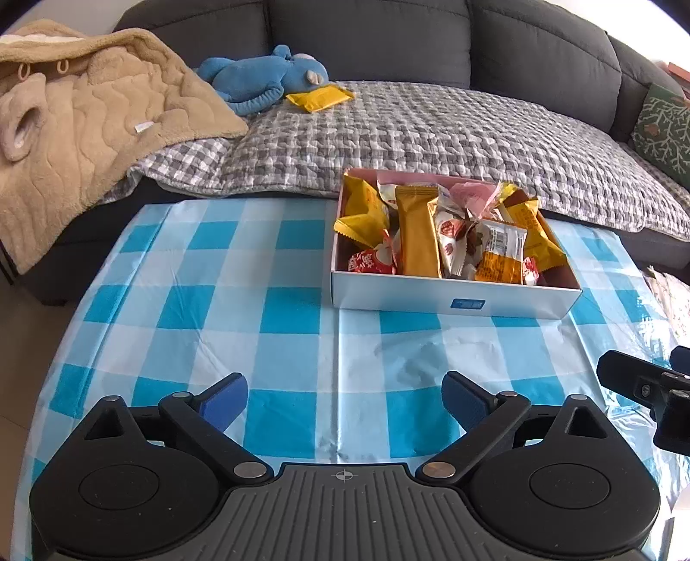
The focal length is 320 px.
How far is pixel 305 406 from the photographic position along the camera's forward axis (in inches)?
9.61

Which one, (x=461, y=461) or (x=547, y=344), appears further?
(x=547, y=344)

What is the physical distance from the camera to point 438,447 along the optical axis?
0.717 ft

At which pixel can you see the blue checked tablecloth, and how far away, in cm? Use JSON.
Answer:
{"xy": [216, 302], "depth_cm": 30.7}

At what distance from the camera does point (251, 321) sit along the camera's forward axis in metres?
0.29

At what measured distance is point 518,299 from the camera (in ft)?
0.90

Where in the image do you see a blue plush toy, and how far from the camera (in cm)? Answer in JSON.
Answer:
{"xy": [263, 80], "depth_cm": 55.9}

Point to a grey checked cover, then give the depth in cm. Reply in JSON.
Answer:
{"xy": [431, 138], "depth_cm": 43.4}

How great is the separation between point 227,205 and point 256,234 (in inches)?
3.42

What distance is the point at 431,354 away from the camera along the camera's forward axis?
0.27m

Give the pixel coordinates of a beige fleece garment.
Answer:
(86, 130)

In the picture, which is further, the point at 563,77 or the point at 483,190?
the point at 563,77

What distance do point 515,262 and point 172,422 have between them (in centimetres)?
30.3

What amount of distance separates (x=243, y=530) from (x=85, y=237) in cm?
65.8

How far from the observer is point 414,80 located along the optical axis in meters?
0.71

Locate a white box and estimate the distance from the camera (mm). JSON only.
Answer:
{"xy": [453, 298], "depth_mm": 280}

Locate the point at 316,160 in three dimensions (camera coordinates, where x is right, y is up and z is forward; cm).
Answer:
(-4.1, 19.4, 42.3)

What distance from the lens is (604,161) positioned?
46.1cm

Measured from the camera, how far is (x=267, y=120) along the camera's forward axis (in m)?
0.53

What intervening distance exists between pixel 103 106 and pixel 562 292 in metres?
0.80

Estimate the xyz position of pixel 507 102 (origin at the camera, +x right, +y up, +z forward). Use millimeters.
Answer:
(440, 534, 674)

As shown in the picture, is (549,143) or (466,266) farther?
(549,143)

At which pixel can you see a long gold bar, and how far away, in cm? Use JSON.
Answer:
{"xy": [416, 233], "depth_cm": 28.8}
